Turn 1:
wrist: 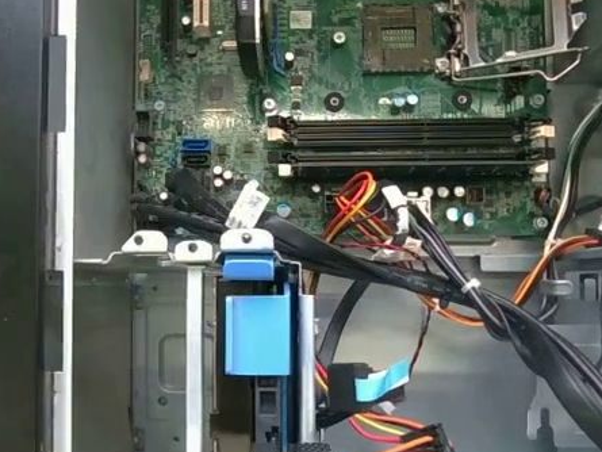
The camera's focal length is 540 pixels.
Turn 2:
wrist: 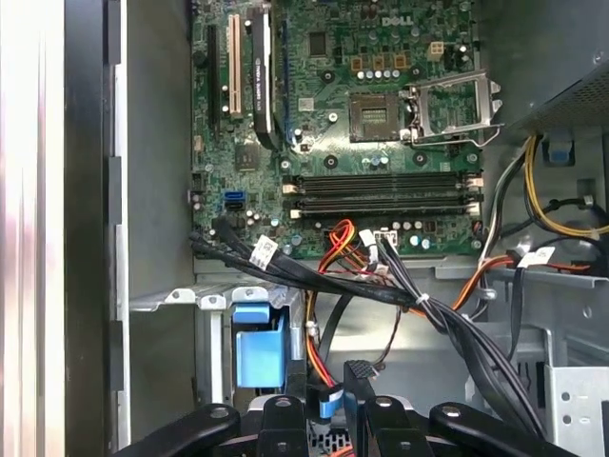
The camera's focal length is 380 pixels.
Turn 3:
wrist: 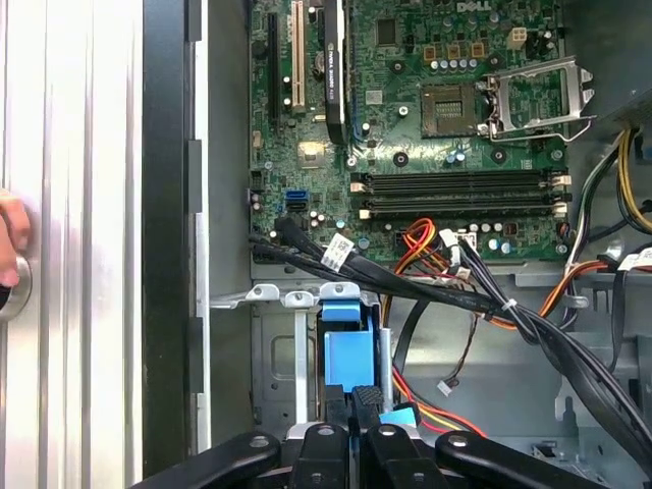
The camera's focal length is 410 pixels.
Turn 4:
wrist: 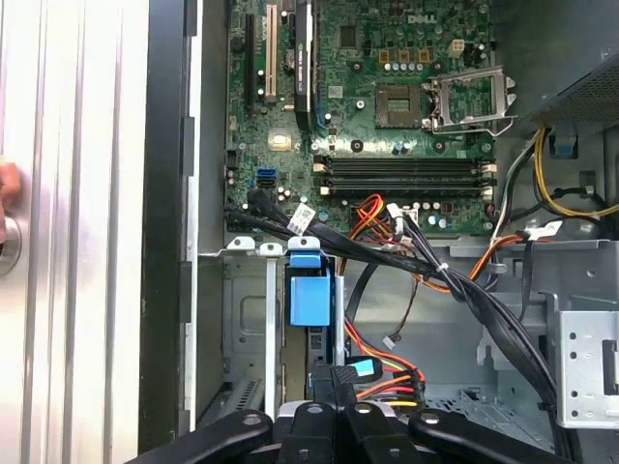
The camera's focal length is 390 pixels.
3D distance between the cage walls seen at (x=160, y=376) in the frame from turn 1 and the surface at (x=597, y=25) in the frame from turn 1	312 mm
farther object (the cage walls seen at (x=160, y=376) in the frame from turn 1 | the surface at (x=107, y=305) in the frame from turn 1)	The cage walls seen at (x=160, y=376) in the frame from turn 1
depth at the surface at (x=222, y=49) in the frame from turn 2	329 mm
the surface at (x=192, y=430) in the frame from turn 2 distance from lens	96 mm
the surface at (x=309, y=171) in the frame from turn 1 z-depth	302 mm
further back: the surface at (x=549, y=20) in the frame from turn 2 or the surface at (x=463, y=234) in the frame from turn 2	The surface at (x=463, y=234) in the frame from turn 2
